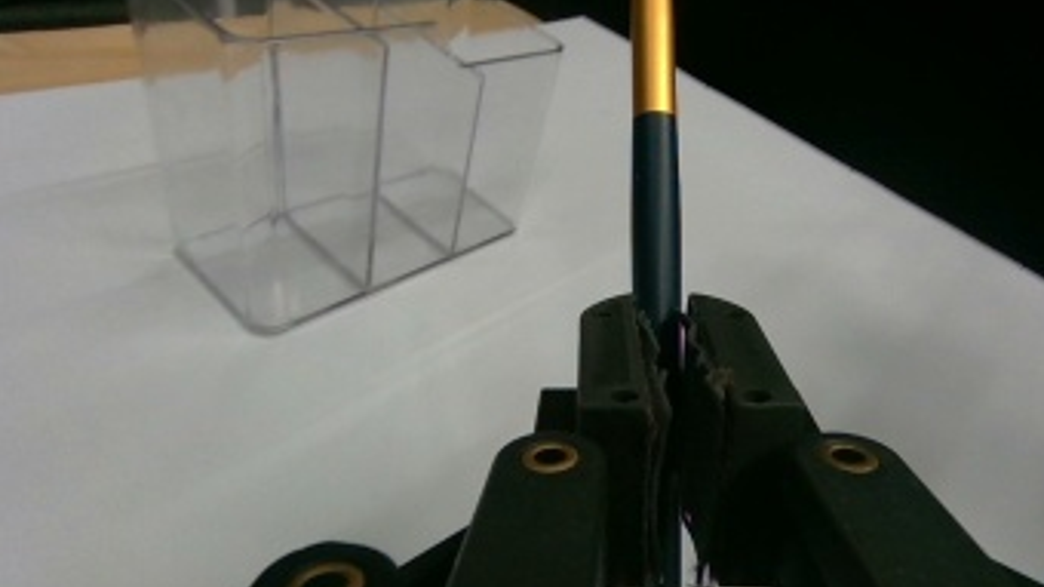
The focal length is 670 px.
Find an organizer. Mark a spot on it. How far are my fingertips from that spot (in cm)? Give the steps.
Where the fingertips would meet: pixel (655, 376), depth ≈ 11.4 cm
Organizer: pixel (348, 78), depth ≈ 18.6 cm
Ahead = object depth - fingertip depth = 18.6 - 11.4 = 7.2 cm
Right of the fingertips ≈ -8.0 cm
Down from the fingertips ≈ -7.9 cm
Straight-line distance = √(ahead² + right² + down²) = √(7.2² + (-8.0)² + (-7.9)²) = 13.4 cm
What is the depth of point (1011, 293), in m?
0.401
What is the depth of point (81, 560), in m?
0.161
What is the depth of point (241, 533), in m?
0.176
